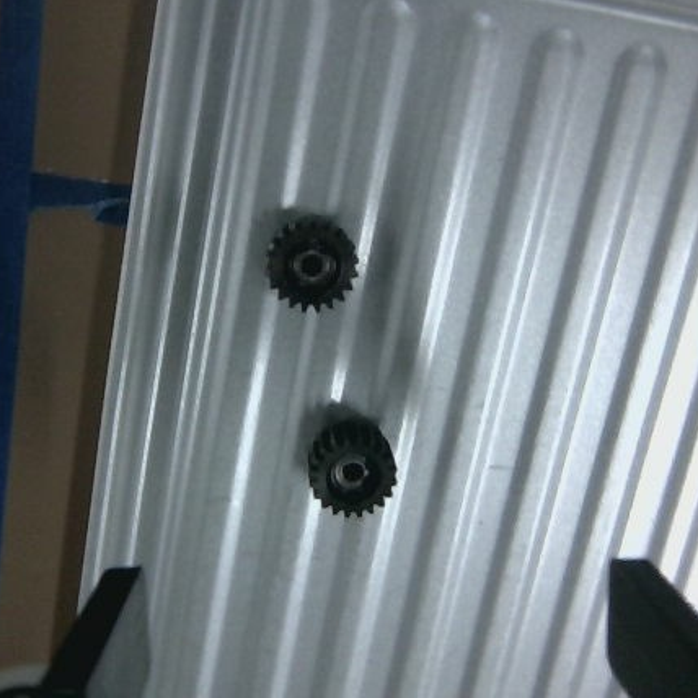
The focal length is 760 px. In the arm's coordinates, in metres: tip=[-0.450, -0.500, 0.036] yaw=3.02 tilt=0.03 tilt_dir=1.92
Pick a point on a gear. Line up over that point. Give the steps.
Gear: pixel (351, 454)
Where the gripper would land: (360, 507)
Error right in the image ≈ -0.003 m
Error up in the image ≈ 0.019 m
Image right, in the arm's axes = (cos(yaw), sin(yaw)) = (cos(3.02), sin(3.02)) = (-0.993, 0.121)
Image up, in the arm's axes = (-sin(yaw), cos(yaw)) = (-0.121, -0.993)
Move = error right × image right + error up × image up = -0.003 × (-0.993, 0.121) + 0.019 × (-0.121, -0.993) = (0.001, -0.019) m
Target = tip + move = (-0.450, -0.500) + (0.001, -0.019) = (-0.449, -0.519) m
Length of the move = √(0.001² + (-0.019)²) = 0.019 m
Lined up to begin with (within 0.02 m)? 0.019 < 0.02, so yes
